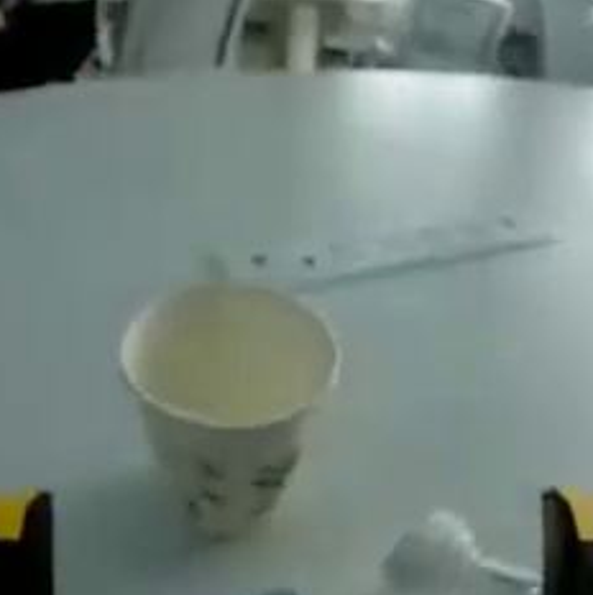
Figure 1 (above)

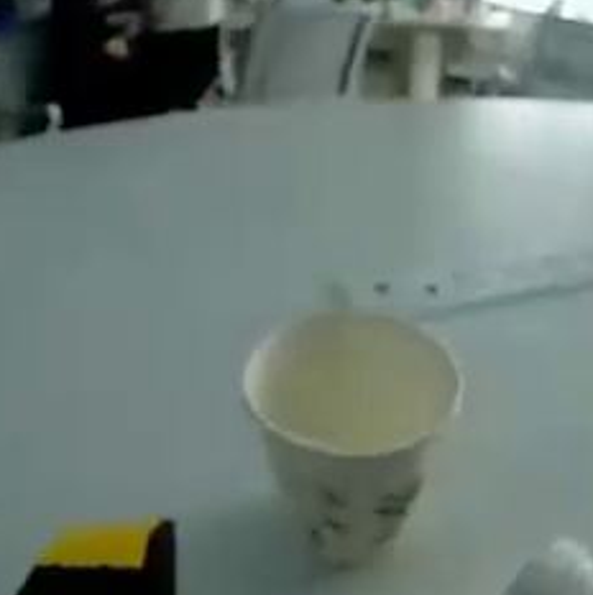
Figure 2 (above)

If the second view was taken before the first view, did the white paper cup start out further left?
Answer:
no
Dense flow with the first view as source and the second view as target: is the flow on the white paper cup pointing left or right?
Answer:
right
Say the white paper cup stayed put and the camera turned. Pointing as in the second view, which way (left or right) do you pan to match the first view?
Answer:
right
